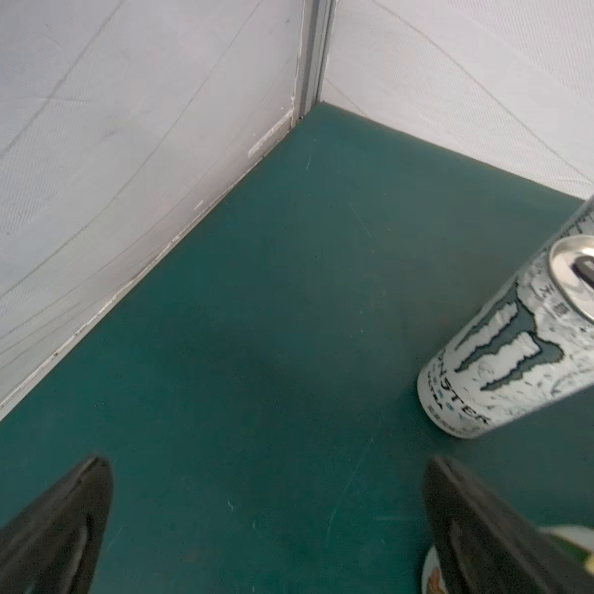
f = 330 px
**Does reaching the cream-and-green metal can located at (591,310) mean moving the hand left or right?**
right

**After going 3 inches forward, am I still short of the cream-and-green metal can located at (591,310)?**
no

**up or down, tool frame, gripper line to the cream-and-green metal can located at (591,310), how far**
up: 0.7 inches

